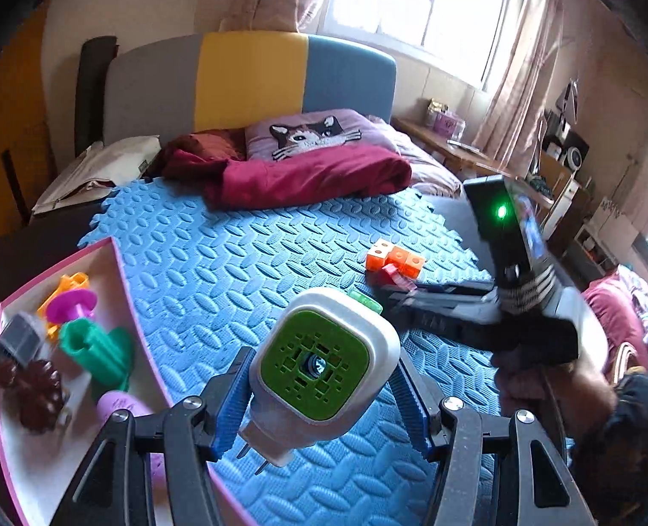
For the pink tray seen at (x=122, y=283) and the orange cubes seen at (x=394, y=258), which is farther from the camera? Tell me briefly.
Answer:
The orange cubes are more distant.
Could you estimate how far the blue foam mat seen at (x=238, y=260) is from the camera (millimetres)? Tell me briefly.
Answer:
Depth: 259 millimeters.
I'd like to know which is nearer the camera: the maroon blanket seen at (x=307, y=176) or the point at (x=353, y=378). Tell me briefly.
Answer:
The point at (x=353, y=378).
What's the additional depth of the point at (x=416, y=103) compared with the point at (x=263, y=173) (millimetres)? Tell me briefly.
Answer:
About 851 millimeters further away.
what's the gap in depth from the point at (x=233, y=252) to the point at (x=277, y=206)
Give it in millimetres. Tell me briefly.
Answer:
72 millimeters behind.
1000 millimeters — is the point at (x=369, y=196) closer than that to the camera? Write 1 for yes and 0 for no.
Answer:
1
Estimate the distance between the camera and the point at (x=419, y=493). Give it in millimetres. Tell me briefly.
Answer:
Looks like 123 millimeters.
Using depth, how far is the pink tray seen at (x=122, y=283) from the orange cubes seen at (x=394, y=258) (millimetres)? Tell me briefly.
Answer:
Roughly 267 millimeters in a straight line.
